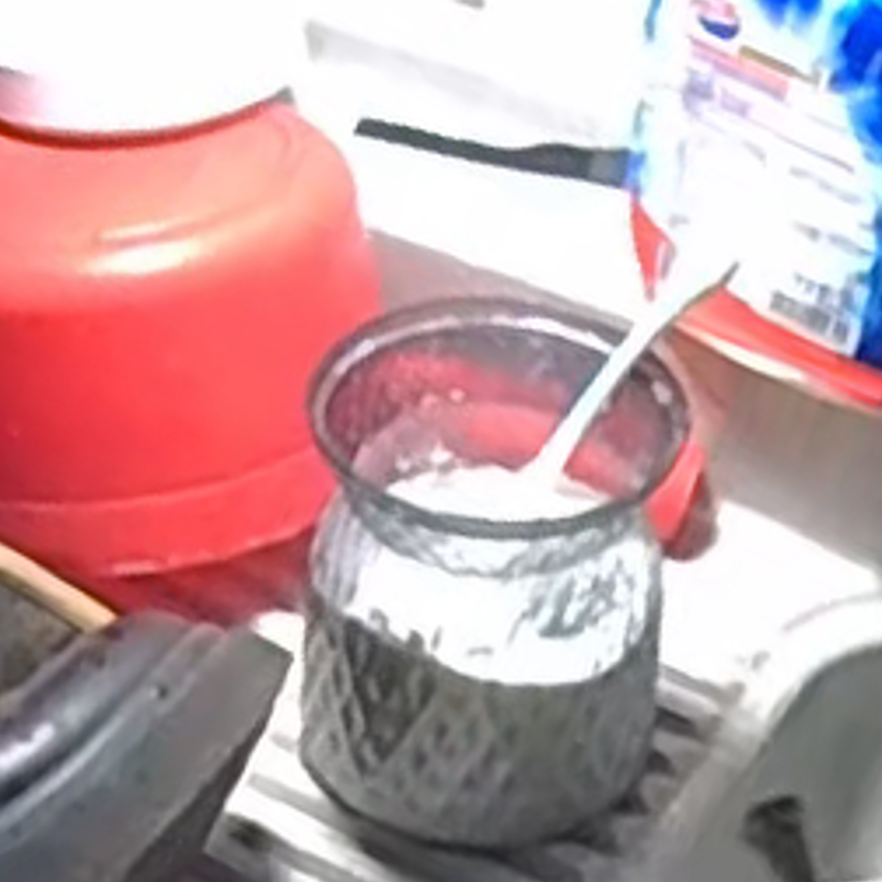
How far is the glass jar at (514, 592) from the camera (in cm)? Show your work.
Opposite edges: (493, 296), (493, 853)
Physical size ~ 15.8 cm
Size in pixels = 853 - 296 = 557 px
Focal length ~ 2080 px
Depth = focal length * physical size / size in pixels = 2080 * 15.8 / 557 = 59.0 cm
